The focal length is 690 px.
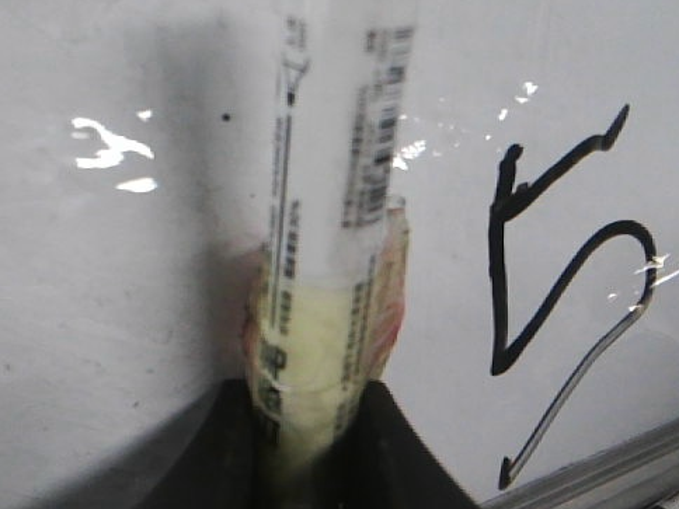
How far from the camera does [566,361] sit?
176mm

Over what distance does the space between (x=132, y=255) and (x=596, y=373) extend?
0.13 metres

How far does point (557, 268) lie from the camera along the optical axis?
0.545ft

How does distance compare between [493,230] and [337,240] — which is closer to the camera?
[337,240]

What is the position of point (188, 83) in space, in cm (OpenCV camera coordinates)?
(-2.4, -2.7, 10.9)

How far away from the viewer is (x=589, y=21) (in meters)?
0.15

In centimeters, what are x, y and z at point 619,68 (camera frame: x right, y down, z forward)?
(6.3, -4.2, 16.0)

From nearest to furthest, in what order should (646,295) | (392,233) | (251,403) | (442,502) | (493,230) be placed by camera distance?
1. (442,502)
2. (251,403)
3. (392,233)
4. (493,230)
5. (646,295)

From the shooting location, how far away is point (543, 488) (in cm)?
18.1

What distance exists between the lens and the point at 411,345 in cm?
14.8

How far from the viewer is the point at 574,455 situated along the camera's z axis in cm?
18.7

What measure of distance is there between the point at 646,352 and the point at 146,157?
5.81 inches

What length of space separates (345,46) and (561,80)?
0.09 meters

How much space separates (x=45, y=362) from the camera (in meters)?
0.11

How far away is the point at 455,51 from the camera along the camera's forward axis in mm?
135

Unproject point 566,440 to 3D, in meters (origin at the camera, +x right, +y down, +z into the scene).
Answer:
(0.058, 0.048, 0.184)

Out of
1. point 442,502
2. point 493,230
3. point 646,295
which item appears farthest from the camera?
point 646,295

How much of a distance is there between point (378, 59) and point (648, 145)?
0.384 ft

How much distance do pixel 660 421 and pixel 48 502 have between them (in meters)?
0.17

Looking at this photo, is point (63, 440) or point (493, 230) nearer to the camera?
point (63, 440)

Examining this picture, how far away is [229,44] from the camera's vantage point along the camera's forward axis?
0.11 meters

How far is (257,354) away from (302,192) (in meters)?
0.03

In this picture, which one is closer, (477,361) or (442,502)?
(442,502)
